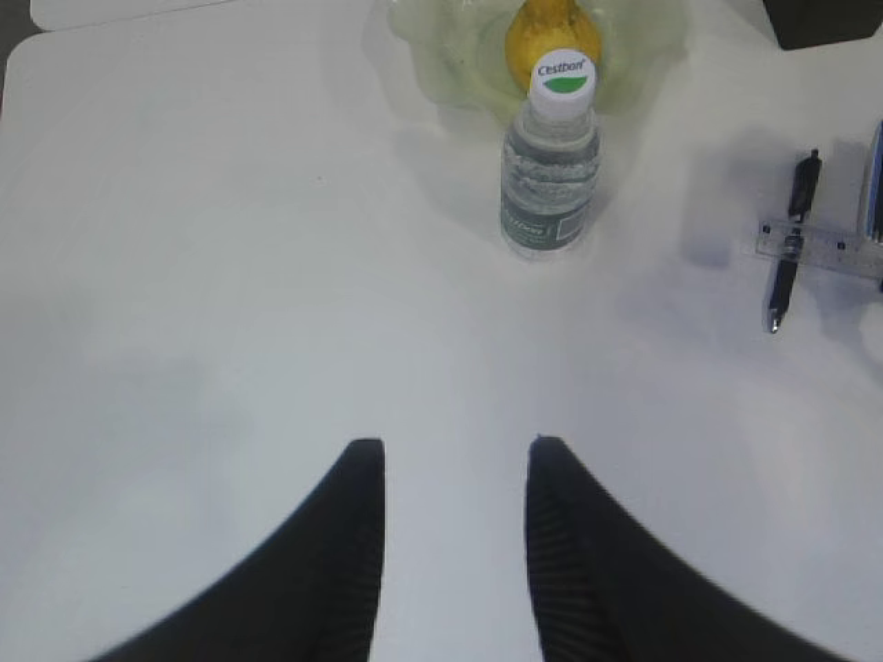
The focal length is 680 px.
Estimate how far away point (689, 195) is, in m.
0.498
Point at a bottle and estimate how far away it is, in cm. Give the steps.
Location: (553, 138)
Endpoints: (502, 154), (599, 154)
Size in pixels = 599 − 502 = 97 px
Physical size ≈ 5.4 cm
Depth = focal length × physical size / size in pixels = 680 × 5.4 / 97 = 37.9 cm
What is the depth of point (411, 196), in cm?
51.6
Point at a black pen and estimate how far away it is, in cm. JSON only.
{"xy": [807, 173], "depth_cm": 48.5}
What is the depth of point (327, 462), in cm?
45.5
